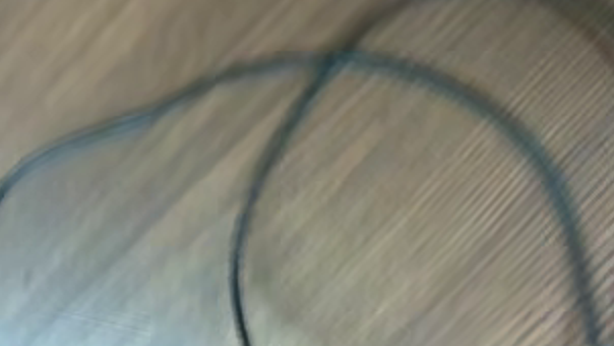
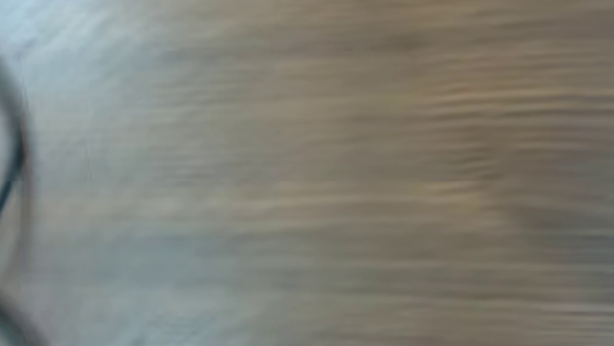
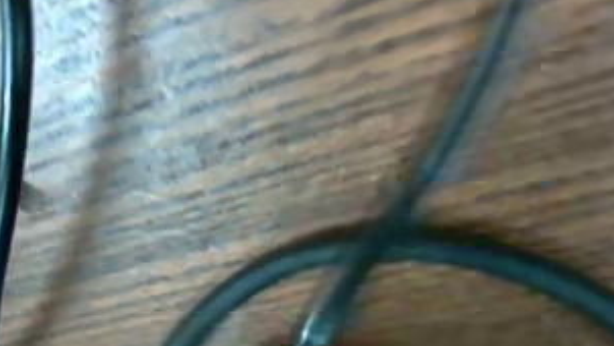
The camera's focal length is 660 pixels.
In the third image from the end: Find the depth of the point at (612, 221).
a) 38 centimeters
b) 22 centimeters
b)

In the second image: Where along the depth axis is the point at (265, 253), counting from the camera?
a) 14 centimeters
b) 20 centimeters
b)

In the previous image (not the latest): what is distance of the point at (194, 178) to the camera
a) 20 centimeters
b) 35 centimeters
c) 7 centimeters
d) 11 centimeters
a)

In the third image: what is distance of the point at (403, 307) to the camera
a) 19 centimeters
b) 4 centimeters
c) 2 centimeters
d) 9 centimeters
d)

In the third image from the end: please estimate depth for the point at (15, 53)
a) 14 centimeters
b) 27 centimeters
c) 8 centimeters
b)

